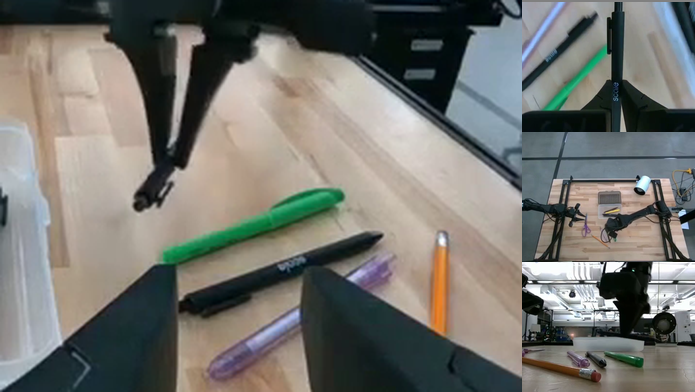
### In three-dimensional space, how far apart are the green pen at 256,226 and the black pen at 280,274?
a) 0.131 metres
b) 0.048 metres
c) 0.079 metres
b)

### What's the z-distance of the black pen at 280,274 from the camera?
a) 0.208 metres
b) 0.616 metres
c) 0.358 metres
c)

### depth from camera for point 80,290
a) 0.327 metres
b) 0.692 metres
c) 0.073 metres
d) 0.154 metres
a)

